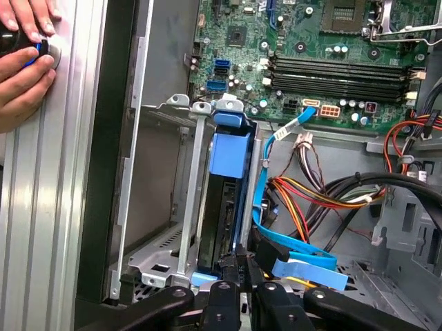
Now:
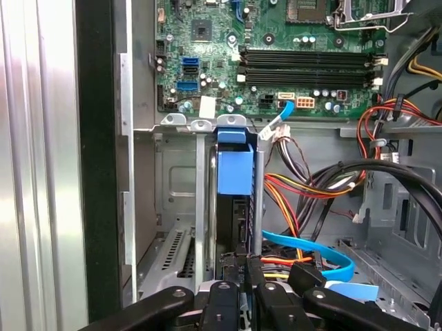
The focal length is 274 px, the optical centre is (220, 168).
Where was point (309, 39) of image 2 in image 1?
[341, 49]
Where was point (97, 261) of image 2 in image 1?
[93, 215]
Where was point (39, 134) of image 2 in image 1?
[85, 117]
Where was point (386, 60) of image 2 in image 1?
[423, 74]
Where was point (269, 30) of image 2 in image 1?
[302, 39]
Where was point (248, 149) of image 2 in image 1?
[244, 135]
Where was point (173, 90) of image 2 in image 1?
[202, 88]
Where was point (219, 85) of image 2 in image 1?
[246, 87]
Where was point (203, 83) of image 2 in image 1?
[231, 84]
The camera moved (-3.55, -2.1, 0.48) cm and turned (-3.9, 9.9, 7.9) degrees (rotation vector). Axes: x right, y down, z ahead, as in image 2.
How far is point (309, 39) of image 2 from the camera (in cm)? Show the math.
Match in image 1: (341, 49)
Lens distortion: small
With the camera's turn undone = (341, 49) rotated by (3.9, -9.9, -7.9) degrees = (273, 21)
Parallax in x = 273 − 309 = -36 px
Pixels from centre = 273 − 220 = 53 px
Depth = (focal length × move right − pixels from centre × move ahead) / parallax = (274 × (-3.55) − 53 × 0.48) / (-36) = (-972.7 − 25.44) / (-36) = -998.14 / (-36) = 27.7 cm
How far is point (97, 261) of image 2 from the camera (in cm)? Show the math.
Match in image 1: (93, 215)
Lens distortion: small
With the camera's turn undone = (93, 215) rotated by (3.9, -9.9, -7.9) degrees = (39, 222)
Parallax in x = 39 − 97 = -58 px
Pixels from centre = 39 − 220 = -181 px
Depth = (focal length × move right − pixels from centre × move ahead) / parallax = (274 × (-3.55) − (-181) × 0.48) / (-58) = (-972.7 − (-86.88)) / (-58) = -885.82 / (-58) = 15.3 cm
